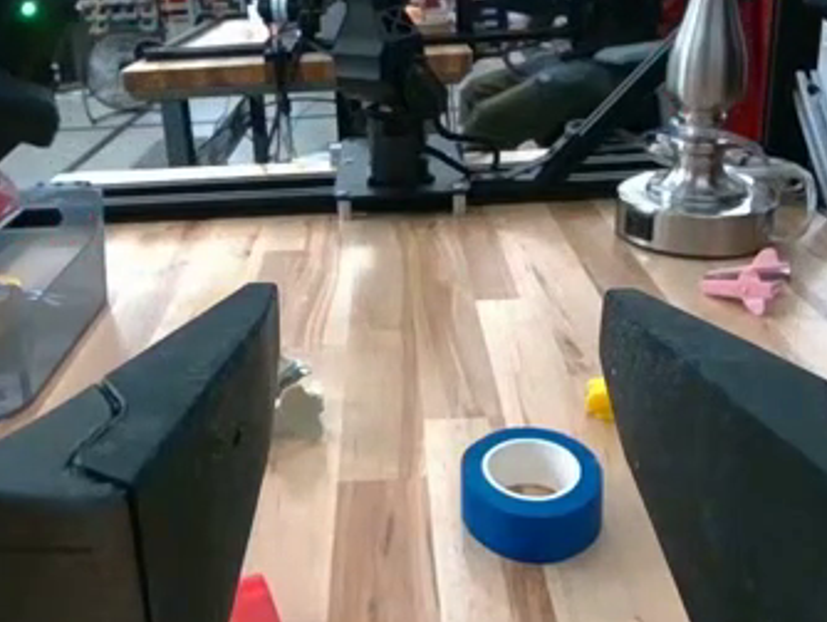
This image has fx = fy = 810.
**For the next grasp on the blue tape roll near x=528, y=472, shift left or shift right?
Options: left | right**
right

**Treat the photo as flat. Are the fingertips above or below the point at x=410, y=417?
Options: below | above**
above

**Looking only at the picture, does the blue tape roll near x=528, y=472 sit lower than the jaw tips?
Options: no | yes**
yes

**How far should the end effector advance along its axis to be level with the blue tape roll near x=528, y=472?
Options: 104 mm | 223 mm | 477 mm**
223 mm

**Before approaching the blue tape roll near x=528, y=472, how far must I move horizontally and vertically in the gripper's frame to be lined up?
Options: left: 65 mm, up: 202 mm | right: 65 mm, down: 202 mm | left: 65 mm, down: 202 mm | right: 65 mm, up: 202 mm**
right: 65 mm, down: 202 mm

